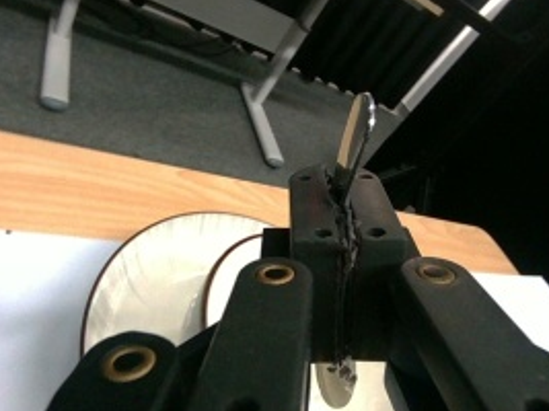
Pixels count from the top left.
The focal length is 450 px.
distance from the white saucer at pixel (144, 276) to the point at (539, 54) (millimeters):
1413
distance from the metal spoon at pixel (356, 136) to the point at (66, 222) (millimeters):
232
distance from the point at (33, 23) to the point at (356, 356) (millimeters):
1716
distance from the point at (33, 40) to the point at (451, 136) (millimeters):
1367
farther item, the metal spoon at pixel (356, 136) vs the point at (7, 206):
point at (7, 206)
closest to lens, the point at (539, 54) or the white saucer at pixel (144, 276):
white saucer at pixel (144, 276)
